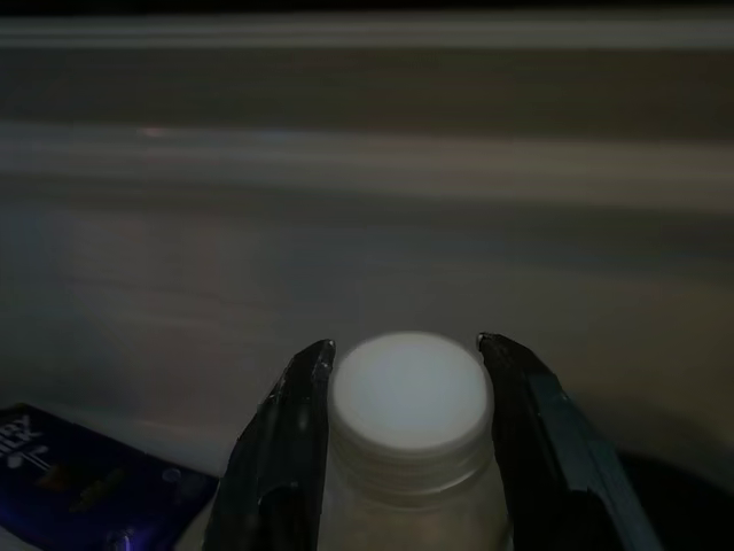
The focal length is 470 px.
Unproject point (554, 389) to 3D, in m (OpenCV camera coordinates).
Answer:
(0.032, 0.021, 0.082)

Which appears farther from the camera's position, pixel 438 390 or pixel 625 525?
pixel 438 390

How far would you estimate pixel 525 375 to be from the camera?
86 millimetres

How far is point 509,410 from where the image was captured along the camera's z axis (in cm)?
8.7

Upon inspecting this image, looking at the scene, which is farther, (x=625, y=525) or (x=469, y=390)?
(x=469, y=390)

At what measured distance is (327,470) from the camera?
94 millimetres

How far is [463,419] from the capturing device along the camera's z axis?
0.279 ft

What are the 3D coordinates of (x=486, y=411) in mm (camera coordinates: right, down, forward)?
(22, 27, 88)

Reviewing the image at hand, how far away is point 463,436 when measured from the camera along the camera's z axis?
83 mm

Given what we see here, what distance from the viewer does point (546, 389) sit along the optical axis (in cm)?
8.2

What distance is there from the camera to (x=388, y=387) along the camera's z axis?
0.090m

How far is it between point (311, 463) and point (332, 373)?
0.026 meters

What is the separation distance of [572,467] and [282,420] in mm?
45

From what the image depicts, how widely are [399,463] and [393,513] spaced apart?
0.013 meters

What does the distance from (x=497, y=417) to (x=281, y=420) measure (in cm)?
4.2

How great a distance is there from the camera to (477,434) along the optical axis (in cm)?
8.5

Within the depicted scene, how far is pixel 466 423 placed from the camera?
3.32 inches

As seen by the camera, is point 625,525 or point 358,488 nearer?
point 625,525

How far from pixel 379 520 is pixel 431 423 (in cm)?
2.3

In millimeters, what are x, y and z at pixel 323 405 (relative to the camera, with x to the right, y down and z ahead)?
(-9, 26, 89)
